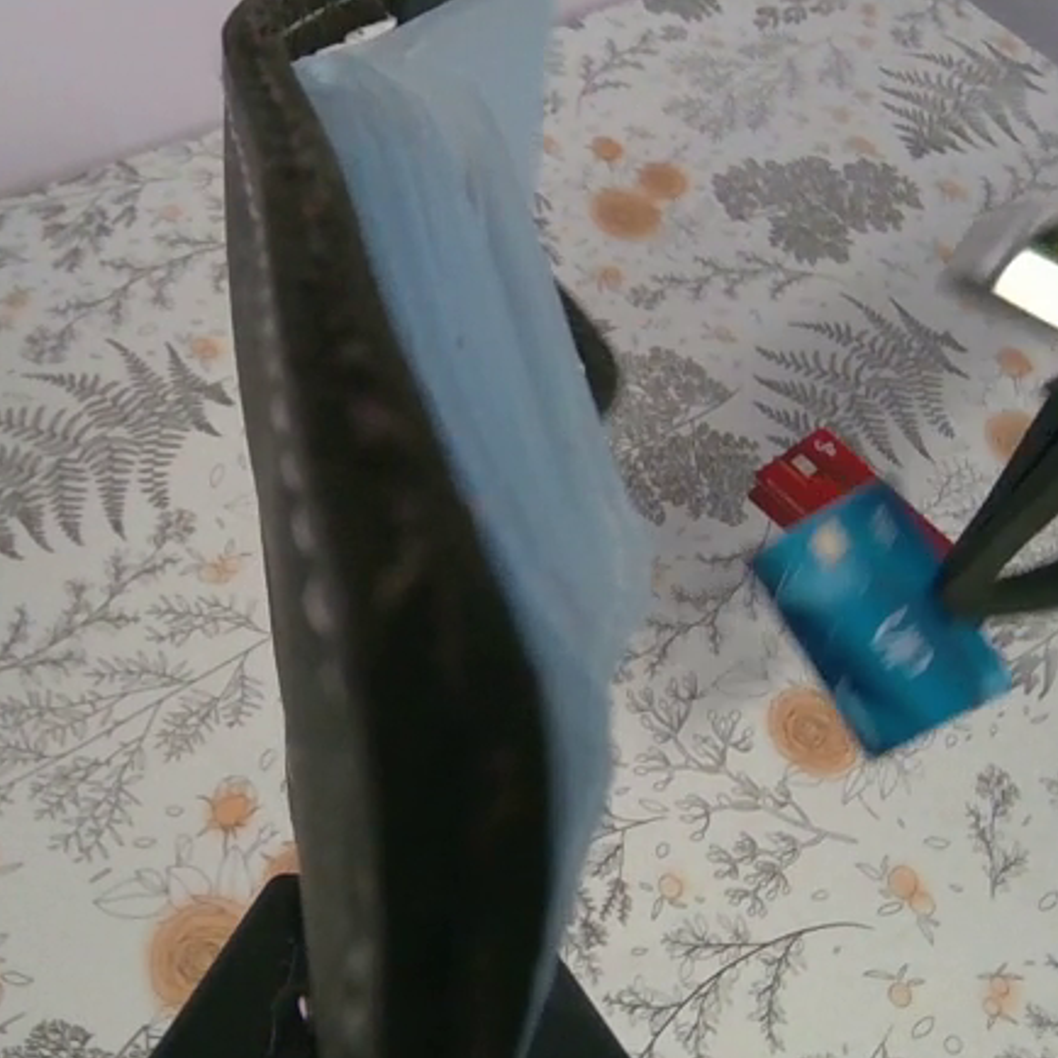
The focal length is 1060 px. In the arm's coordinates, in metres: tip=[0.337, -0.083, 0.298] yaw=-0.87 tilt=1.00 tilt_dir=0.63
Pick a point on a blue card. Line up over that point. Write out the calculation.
Blue card: pixel (910, 664)
Spot straight below the gripper: (392, 932)
Error right in the picture: about 0.193 m
Error up in the picture: about 0.129 m
Picture right, in the arm's axes = (cos(yaw), sin(yaw)) = (cos(-0.87), sin(-0.87)) = (0.645, -0.764)
Picture up, in the arm's axes = (-sin(yaw), cos(yaw)) = (0.764, 0.645)
Move = error right * picture right + error up * picture up = 0.193 * (0.645, -0.764) + 0.129 * (0.764, 0.645) = (0.223, -0.064) m
Target = tip + move = (0.337, -0.083) + (0.223, -0.064) = (0.560, -0.147) m
Length of the move = sqrt(0.223^2 + (-0.064)^2) = 0.232 m
Lined up already (within 0.02 m)? 0.232 >= 0.02, so no
